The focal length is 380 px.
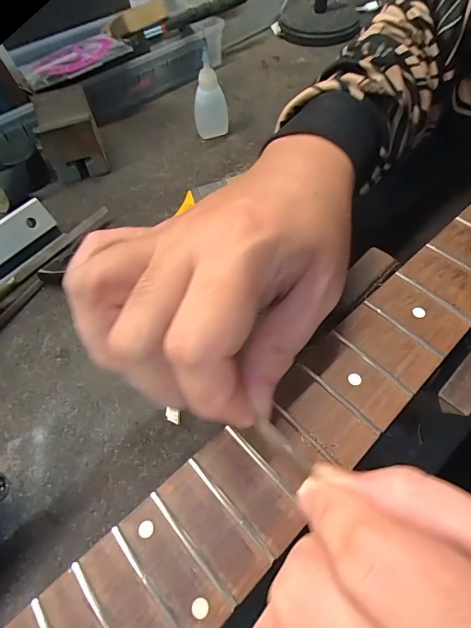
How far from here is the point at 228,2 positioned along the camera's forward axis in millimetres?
473

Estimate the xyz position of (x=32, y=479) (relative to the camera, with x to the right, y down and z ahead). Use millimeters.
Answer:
(-124, 101, 230)

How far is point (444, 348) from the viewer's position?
0.185m

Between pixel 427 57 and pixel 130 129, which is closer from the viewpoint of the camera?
pixel 427 57

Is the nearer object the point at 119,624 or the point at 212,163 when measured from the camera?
the point at 119,624

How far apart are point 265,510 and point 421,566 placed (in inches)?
2.78

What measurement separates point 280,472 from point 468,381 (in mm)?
109

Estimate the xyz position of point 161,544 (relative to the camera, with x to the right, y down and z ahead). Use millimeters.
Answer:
(-29, 90, 147)

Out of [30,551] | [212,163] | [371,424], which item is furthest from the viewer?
[212,163]

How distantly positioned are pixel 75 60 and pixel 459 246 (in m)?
0.409

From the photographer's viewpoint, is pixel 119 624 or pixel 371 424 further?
pixel 371 424

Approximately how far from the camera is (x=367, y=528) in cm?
10.1

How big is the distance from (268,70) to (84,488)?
20.13 inches

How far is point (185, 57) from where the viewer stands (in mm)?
454

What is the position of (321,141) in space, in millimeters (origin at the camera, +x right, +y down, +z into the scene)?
(46, -93, 204)

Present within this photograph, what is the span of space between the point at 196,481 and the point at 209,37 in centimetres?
52.0

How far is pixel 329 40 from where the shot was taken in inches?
20.18

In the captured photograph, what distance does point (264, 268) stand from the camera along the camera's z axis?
144 mm

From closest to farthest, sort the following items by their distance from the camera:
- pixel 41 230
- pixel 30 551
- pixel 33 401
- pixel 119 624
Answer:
pixel 119 624, pixel 30 551, pixel 33 401, pixel 41 230

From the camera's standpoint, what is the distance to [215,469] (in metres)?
0.160

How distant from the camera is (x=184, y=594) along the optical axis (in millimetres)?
138

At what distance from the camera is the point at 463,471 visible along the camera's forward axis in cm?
25.9

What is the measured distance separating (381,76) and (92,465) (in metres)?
0.306
